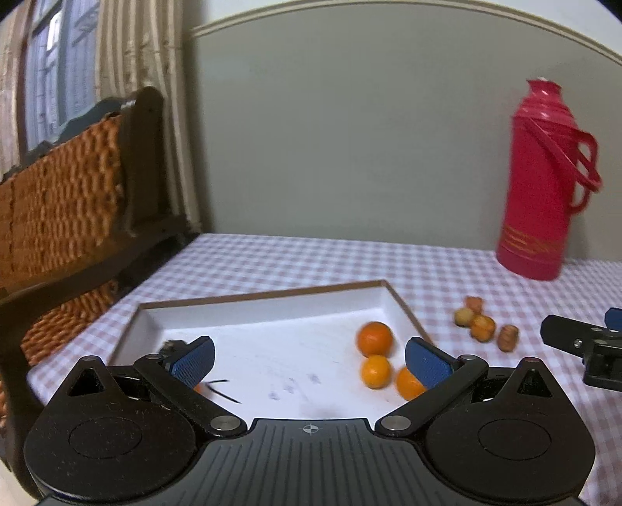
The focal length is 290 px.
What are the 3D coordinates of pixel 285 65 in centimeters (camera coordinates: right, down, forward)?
(-5.2, -44.2, 52.3)

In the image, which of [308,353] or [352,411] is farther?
[308,353]

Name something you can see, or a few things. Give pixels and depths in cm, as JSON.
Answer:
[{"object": "white tray", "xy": [272, 311], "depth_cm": 36.4}, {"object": "dark stem-like scrap", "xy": [225, 394], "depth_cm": 26.5}, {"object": "tall red thermos", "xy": [544, 183], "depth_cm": 35.4}]

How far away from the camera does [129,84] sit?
0.540m

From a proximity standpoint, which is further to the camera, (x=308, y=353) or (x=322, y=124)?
(x=322, y=124)

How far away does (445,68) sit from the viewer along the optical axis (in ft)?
1.425

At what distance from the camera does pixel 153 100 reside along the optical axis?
53.6 centimetres

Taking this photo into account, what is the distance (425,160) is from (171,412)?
1.983 feet

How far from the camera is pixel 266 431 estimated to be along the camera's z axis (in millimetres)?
58

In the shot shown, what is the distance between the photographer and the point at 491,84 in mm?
416

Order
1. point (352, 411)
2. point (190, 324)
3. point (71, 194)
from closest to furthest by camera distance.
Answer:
point (352, 411) < point (190, 324) < point (71, 194)

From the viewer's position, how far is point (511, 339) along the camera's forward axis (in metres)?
0.276

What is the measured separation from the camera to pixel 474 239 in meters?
0.568

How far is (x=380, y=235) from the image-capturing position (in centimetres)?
63.2

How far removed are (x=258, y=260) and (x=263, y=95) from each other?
37.4cm

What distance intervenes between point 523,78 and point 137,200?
2.942ft

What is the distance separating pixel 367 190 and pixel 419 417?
1.909 feet

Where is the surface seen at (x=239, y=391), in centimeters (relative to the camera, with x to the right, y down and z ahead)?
(-7.0, 12.5, 26.9)
